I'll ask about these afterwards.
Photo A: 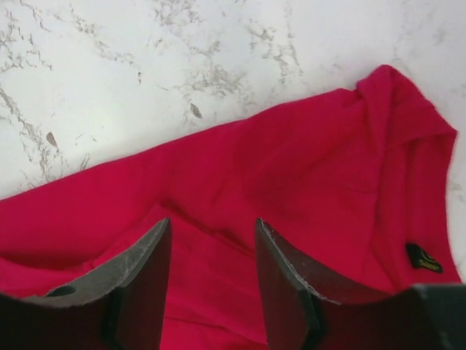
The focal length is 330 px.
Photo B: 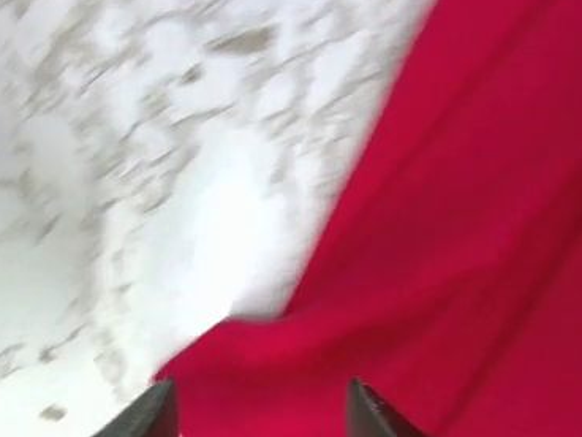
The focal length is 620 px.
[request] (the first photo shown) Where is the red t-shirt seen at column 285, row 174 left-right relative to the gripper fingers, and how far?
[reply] My estimate is 0.048 meters right.
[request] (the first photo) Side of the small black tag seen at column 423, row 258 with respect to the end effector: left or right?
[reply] Right, no doubt.
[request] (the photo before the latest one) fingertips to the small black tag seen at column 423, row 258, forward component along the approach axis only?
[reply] 0.009 meters from the fingertips.
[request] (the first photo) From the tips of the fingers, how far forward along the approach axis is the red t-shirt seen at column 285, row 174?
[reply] Looks like 0.062 meters.
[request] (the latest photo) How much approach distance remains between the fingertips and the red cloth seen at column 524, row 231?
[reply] The red cloth seen at column 524, row 231 is 0.073 meters ahead.
